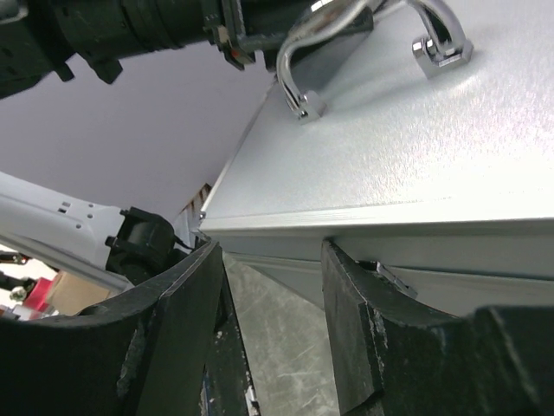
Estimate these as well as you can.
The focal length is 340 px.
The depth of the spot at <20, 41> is 22.8 centimetres.
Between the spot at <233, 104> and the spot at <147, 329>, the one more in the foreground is the spot at <147, 329>.
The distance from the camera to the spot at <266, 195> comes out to 18.6 centimetres.
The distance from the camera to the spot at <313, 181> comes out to 16.0 centimetres.
